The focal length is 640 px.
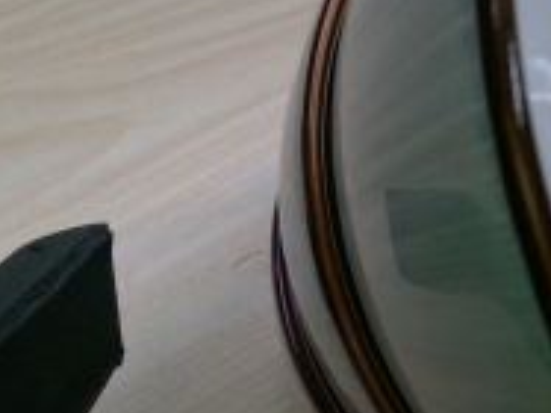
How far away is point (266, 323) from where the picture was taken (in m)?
0.168

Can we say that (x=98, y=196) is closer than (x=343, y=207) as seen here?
No

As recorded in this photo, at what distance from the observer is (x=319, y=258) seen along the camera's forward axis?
70 mm

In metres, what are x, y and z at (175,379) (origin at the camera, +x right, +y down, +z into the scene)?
(-0.024, 0.043, 0.160)

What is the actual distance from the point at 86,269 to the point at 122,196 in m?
0.097

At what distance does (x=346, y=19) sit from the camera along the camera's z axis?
0.075 meters

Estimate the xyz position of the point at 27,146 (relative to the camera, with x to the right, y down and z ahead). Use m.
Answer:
(-0.072, -0.018, 0.195)

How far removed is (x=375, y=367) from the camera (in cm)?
6.6

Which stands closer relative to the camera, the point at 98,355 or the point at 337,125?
the point at 337,125

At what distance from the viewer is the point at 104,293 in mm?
99

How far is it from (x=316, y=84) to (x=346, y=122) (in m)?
0.010

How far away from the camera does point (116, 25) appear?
223mm

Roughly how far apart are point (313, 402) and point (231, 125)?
0.122 meters

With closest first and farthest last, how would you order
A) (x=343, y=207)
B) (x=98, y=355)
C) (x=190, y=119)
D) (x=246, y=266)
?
1. (x=343, y=207)
2. (x=98, y=355)
3. (x=246, y=266)
4. (x=190, y=119)

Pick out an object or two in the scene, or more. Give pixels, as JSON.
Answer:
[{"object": "bowl", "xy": [443, 237]}]

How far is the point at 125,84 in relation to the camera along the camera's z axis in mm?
209

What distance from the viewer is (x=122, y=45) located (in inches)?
8.59
